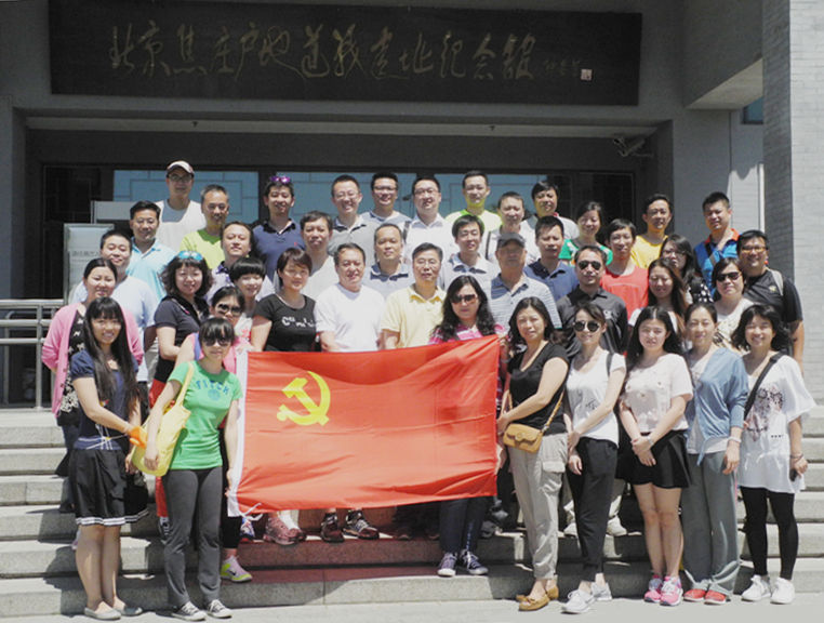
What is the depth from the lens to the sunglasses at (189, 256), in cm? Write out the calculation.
Edges: (176, 256), (203, 259)
Real size across the line of sight ~ 16.4 cm
Size in the image = sqrt((203 - 176)**2 + (259 - 256)**2) = 27 px
Focal length ~ 1070 px
Distance from the camera = focal length * real size / size in the image = 1070 * 16.4 / 27 = 649.9 cm
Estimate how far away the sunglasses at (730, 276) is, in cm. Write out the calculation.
Edges: (715, 278), (740, 275)
Real size across the line of sight ~ 15.5 cm
Size in the image = sqrt((740 - 715)**2 + (278 - 275)**2) = 25 px
Distance from the camera = focal length * real size / size in the image = 1070 * 15.5 / 25 = 663.4 cm
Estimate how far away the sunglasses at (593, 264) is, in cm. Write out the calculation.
Edges: (577, 264), (601, 266)
Real size across the line of sight ~ 14.4 cm
Size in the image = sqrt((601 - 577)**2 + (266 - 264)**2) = 24 px
Distance from the camera = focal length * real size / size in the image = 1070 * 14.4 / 24 = 642.0 cm
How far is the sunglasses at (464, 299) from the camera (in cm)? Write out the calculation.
Edges: (450, 299), (478, 298)
Real size across the line of sight ~ 15.6 cm
Size in the image = sqrt((478 - 450)**2 + (299 - 298)**2) = 28 px
Distance from the camera = focal length * real size / size in the image = 1070 * 15.6 / 28 = 596.1 cm
